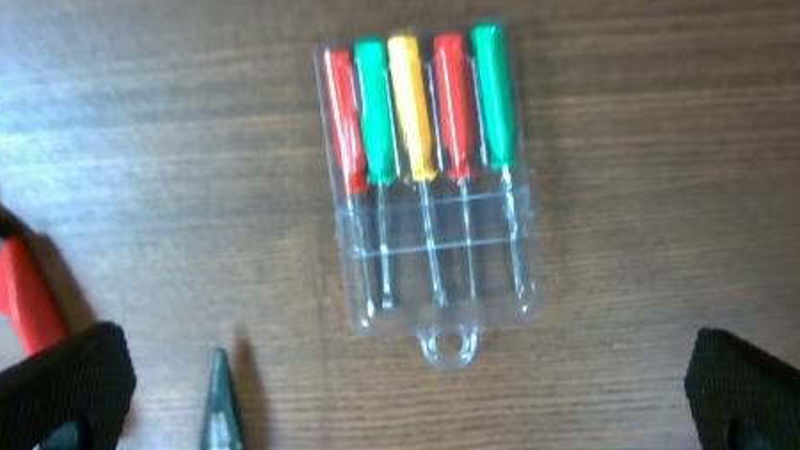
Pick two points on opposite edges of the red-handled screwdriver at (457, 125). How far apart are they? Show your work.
Physical size: about 10.4 cm
Endpoints: (449, 32), (472, 298)
Apparent size = sqrt((472 - 449)^2 + (298 - 32)^2) = 267 px
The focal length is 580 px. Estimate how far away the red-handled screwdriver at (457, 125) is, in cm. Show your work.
Depth = focal length * physical size / apparent size = 580 * 10.4 / 267 = 22.6 cm
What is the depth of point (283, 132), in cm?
22.9
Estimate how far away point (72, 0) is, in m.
0.230
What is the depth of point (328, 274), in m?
0.230
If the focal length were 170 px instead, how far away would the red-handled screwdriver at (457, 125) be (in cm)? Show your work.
Depth = focal length * physical size / apparent size = 170 * 10.4 / 267 = 6.6 cm
